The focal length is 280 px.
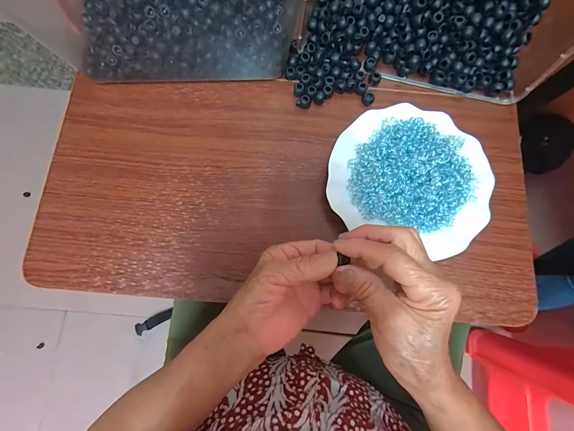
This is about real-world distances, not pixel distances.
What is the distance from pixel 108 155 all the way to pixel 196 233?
147 mm

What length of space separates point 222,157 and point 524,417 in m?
0.84

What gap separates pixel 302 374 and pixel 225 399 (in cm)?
9.1

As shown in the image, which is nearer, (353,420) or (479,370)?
(353,420)

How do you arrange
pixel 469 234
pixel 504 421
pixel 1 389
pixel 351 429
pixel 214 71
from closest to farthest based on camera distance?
pixel 351 429
pixel 469 234
pixel 214 71
pixel 504 421
pixel 1 389

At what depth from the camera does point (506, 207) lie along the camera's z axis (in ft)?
1.11

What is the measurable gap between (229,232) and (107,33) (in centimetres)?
29.2

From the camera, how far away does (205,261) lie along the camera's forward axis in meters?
0.32

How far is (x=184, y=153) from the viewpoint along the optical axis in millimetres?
346

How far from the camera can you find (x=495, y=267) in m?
0.33

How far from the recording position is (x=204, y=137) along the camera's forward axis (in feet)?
1.16

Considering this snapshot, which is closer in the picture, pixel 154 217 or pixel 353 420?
pixel 353 420

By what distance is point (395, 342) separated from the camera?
19.2 centimetres

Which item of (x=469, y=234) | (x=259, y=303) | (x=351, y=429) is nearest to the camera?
(x=259, y=303)

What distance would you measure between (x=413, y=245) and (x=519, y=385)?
70.6 centimetres

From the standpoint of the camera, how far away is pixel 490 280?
12.68 inches

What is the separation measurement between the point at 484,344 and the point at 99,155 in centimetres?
95.5

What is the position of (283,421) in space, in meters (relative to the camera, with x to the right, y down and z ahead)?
(-0.003, 0.194, 0.260)

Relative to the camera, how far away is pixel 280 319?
0.767 feet

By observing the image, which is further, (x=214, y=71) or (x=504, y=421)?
(x=504, y=421)

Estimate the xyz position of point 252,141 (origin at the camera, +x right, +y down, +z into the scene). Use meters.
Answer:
(-0.045, -0.094, 0.351)

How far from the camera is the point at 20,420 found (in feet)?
4.71

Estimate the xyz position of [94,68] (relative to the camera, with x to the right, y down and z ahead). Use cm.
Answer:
(-24.3, -18.5, 34.9)
